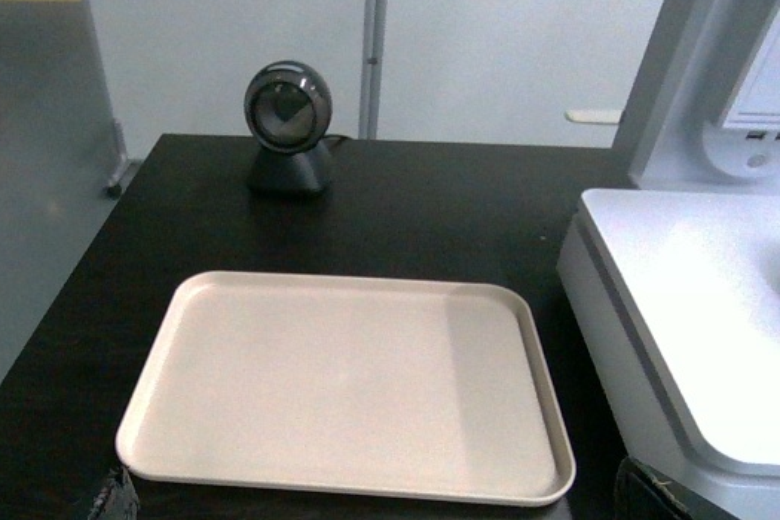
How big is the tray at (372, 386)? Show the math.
Physical span ≈ 30.3 cm
Edge pixels: (143, 370), (554, 399)
Span in pixels = √((554 − 143)² + (399 − 370)²) = 412 px
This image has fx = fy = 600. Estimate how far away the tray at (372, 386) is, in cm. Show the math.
Distance = focal length × physical span ÷ span in pixels = 600 × 30.3 ÷ 412 = 44.1 cm
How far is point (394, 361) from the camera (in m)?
0.47
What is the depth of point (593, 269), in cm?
45.0
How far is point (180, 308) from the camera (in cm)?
51.6
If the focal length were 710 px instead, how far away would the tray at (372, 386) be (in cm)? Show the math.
Distance = focal length × physical span ÷ span in pixels = 710 × 30.3 ÷ 412 = 52.2 cm
